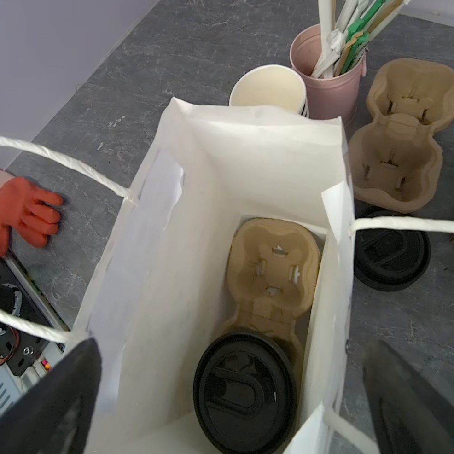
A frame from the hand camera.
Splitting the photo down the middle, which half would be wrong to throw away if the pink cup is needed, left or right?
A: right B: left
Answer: A
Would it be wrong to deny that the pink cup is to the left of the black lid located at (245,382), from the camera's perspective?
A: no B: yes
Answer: A
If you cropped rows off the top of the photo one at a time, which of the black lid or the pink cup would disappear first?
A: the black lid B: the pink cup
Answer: B
